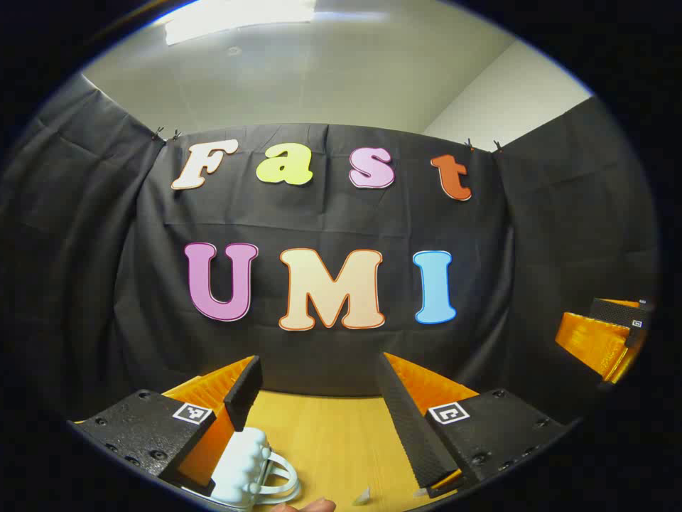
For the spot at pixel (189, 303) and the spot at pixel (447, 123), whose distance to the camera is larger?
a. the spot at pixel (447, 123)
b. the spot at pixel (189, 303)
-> a.
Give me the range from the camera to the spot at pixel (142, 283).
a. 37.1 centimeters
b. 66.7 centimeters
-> b.
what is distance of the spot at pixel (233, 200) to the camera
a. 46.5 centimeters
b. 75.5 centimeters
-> b.
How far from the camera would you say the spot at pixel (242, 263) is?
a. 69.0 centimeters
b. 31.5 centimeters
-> a.
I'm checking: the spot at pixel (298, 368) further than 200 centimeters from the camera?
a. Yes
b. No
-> b.
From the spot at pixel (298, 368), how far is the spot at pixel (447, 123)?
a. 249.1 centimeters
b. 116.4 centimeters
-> a.
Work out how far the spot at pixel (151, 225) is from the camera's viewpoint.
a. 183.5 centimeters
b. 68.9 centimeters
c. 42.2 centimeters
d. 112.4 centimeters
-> b.
